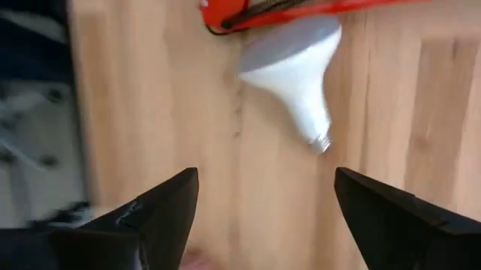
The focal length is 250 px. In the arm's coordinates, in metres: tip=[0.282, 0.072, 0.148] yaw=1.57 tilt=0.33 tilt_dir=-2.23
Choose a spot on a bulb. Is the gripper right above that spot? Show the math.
Bulb: at (286, 58)
Spot straight below the gripper: (295, 131)
Error right in the picture ≈ -0.002 m
Error up in the picture ≈ 0.062 m
Picture right, in the arm's axes = (cos(yaw), sin(yaw)) = (cos(1.57), sin(1.57)) = (0.001, 1.000)
Picture up, in the arm's axes = (-sin(yaw), cos(yaw)) = (-1.000, 0.001)
Move = error right × picture right + error up × picture up = -0.002 × (0.001, 1.000) + 0.062 × (-1.000, 0.001) = (-0.062, -0.002) m
Target = tip + move = (0.282, 0.072) + (-0.062, -0.002) = (0.220, 0.070) m
Distance to move = √((-0.062)² + (-0.002)²) = 0.062 m
Lined up (within 0.02 m)? 0.062 ≥ 0.02, so no
